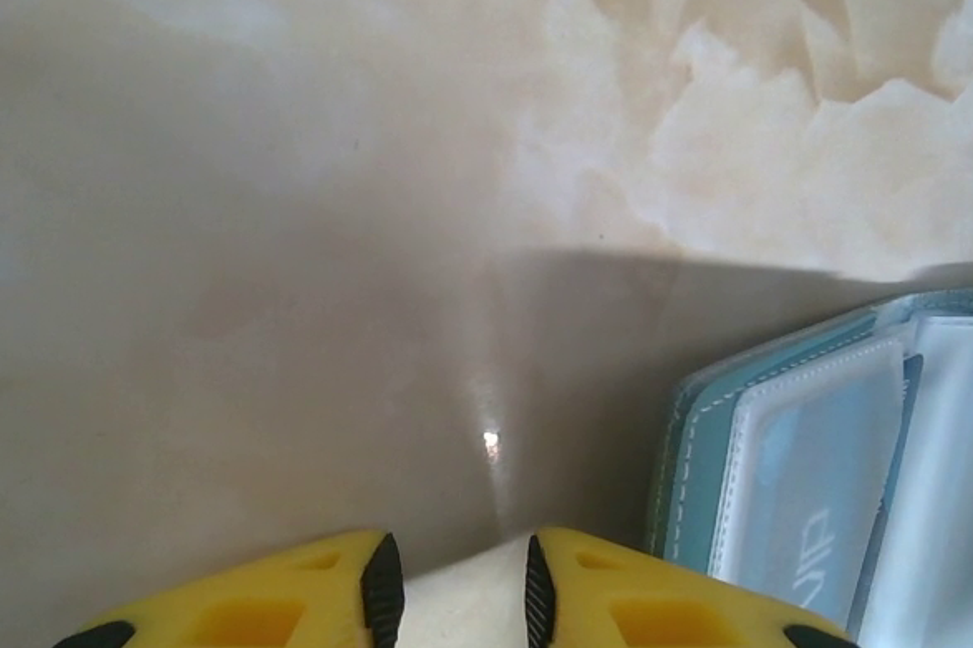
[request] Compute the left/right, up/down and forward/back components of the move to the wallet @ [822, 483], in the hand frame. Report lengths in inches. Return JSON. Use signs: + is right and up and forward.
[reply] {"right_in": 2, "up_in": 0, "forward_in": 0}
